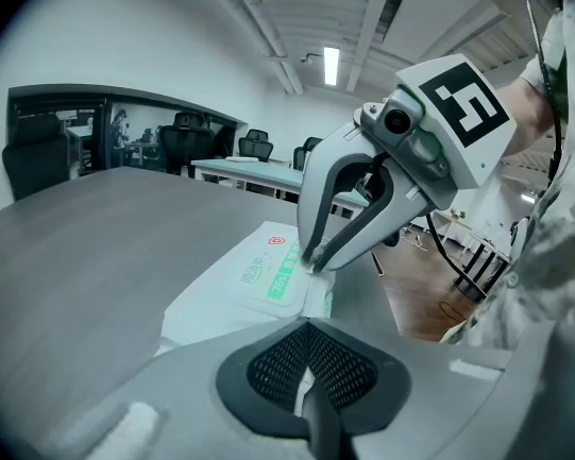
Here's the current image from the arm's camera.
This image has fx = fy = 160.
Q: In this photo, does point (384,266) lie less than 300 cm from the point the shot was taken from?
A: Yes.
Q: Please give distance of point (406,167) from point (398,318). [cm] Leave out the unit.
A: 142
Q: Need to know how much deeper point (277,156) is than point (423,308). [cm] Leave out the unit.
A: 248
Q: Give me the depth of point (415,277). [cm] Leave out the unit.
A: 155
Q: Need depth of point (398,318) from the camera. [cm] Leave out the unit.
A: 100
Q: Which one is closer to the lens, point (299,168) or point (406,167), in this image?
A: point (406,167)
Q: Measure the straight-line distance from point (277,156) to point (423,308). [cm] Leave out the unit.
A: 380
